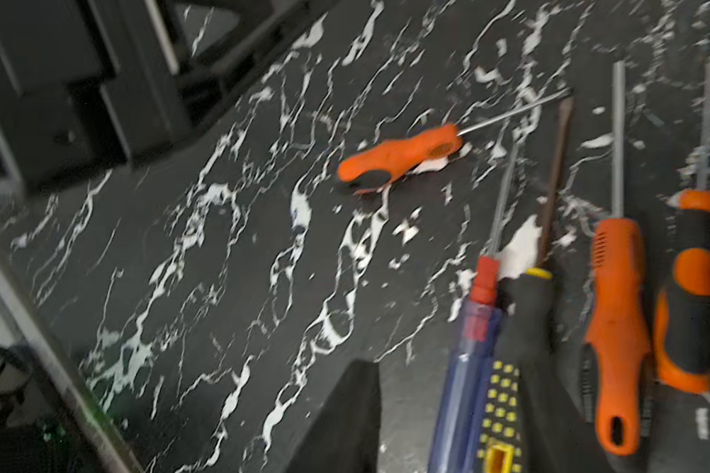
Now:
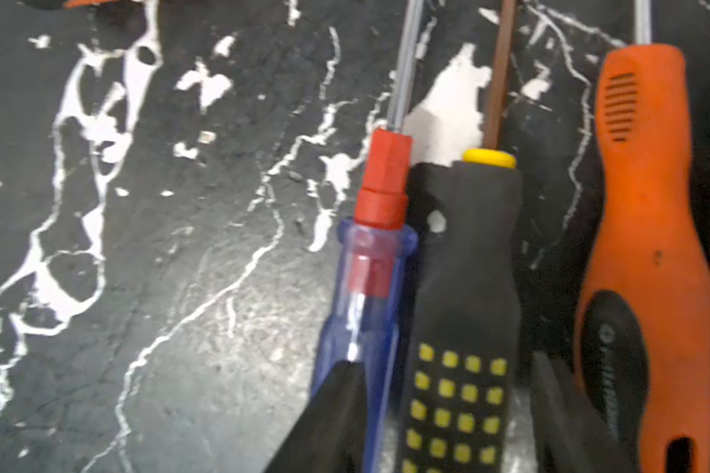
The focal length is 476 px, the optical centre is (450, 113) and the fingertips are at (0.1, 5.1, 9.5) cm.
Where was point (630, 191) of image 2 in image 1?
[602, 292]
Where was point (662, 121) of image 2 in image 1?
[618, 257]
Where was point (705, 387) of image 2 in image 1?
[631, 392]
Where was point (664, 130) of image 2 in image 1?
[618, 262]
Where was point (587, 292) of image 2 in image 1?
[582, 346]
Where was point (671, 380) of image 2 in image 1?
[611, 387]
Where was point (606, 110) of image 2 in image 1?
[594, 251]
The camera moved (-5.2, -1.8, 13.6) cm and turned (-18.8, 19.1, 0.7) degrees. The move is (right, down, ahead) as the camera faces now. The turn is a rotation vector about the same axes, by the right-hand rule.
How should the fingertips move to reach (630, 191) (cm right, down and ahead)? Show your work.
In image 1: (602, 292)
Lens distortion: small
Without the rotation = (602, 292) rotated by (18.8, -19.1, -0.7) degrees = (434, 122)
Parallax in x = 434 - 630 = -196 px
Pixels from centre = 434 - 450 = -16 px
Depth = (focal length * move right - pixels from centre * move ahead) / parallax = (476 * (-5.2) - (-16) * 13.6) / (-196) = (-2475.2 - (-217.6)) / (-196) = -2257.6 / (-196) = 11.5 cm
Right of the camera = (x - centre x) * depth / focal length = (630 - 450) * 11.5 / 476 = 4.3 cm
Down from the camera = (y - centre y) * depth / focal length = (191 - 113) * 11.5 / 476 = 1.9 cm
Offset = (right, down, depth) - fingertips = (4.3, 1.9, 11.5) - (0.1, 5.1, 9.5) = (4.2, -3.2, 2.0) cm
If I closed now, would that point be between the fingertips? no
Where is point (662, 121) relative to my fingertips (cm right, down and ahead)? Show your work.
In image 1: (618, 257)
Lens distortion: small
Without the rotation = (618, 257) rotated by (18.8, -19.1, -0.7) degrees = (449, 91)
Parallax in x = 449 - 662 = -213 px
Pixels from centre = 449 - 450 = -1 px
Depth = (focal length * move right - pixels from centre * move ahead) / parallax = (476 * (-5.2) - (-1) * 13.6) / (-213) = (-2475.2 - (-13.6)) / (-213) = -2461.6 / (-213) = 11.6 cm
Right of the camera = (x - centre x) * depth / focal length = (662 - 450) * 11.6 / 476 = 5.2 cm
Down from the camera = (y - centre y) * depth / focal length = (121 - 113) * 11.6 / 476 = 0.2 cm
Offset = (right, down, depth) - fingertips = (5.2, 0.2, 11.6) - (0.1, 5.1, 9.5) = (5.1, -4.9, 2.1) cm
If I closed now, would that point be between the fingertips? no
